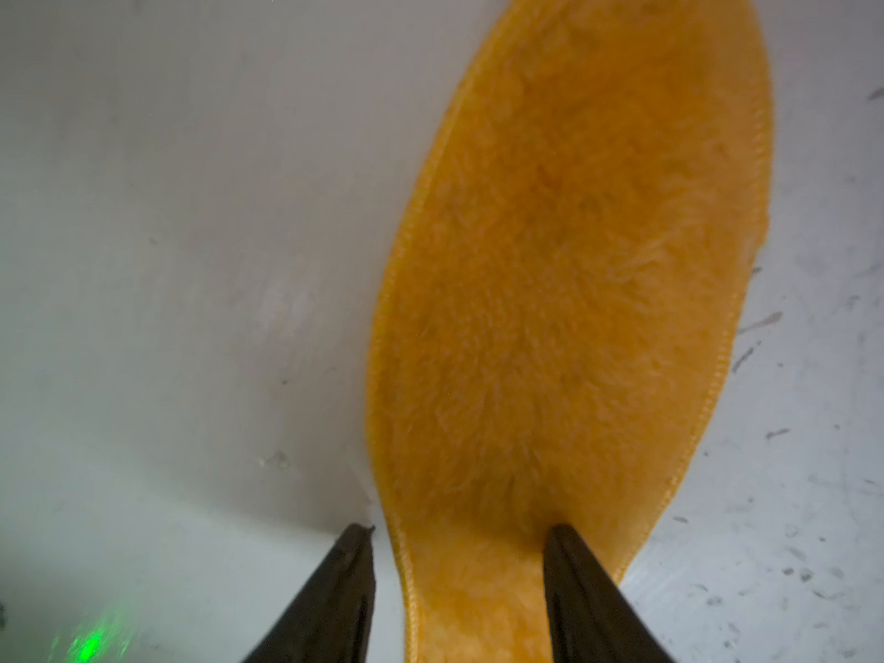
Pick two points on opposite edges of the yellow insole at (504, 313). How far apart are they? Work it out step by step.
Real size ≈ 8.5 cm
Endpoints: (383, 279), (726, 375)
Apparent size = √((726 − 383)² + (375 − 279)²) = 356 px
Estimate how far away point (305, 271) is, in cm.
7.8
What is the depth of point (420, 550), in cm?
9.8
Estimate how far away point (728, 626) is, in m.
0.124
